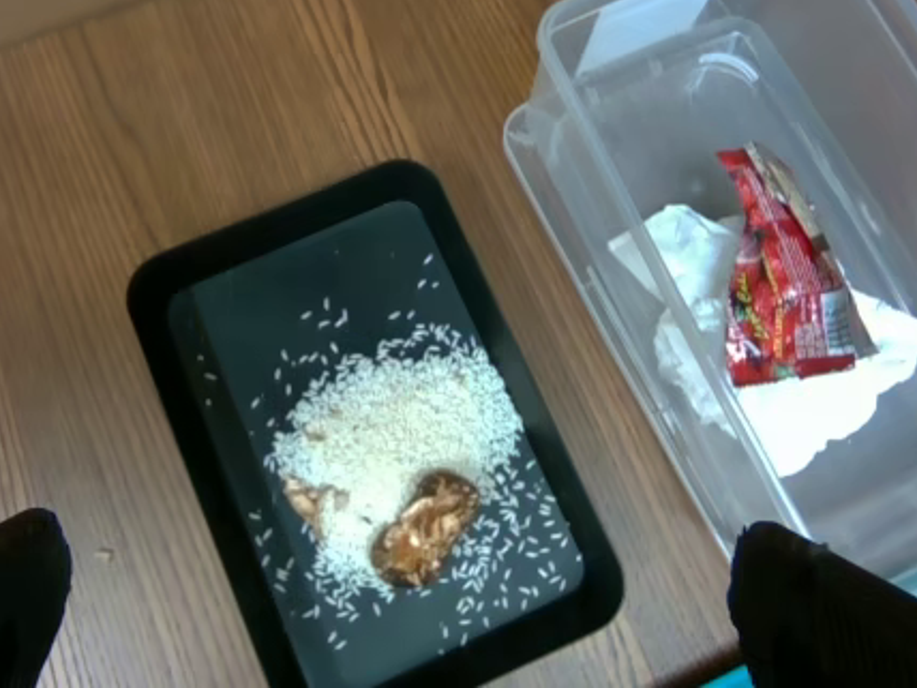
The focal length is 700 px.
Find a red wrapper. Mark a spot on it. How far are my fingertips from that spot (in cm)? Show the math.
Where the fingertips would meet: at (396, 550), depth ≈ 9.5 cm
Red wrapper: at (793, 335), depth ≈ 35.6 cm
Ahead = object depth - fingertip depth = 35.6 - 9.5 = 26.1 cm
Right of the fingertips ≈ 20.2 cm
Down from the fingertips ≈ -1.8 cm
Total distance = √(ahead² + right² + down²) = √(26.1² + 20.2² + (-1.8)²) = 33.1 cm
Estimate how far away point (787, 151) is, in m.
0.442
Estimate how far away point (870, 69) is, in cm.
38.3
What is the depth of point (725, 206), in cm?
43.1
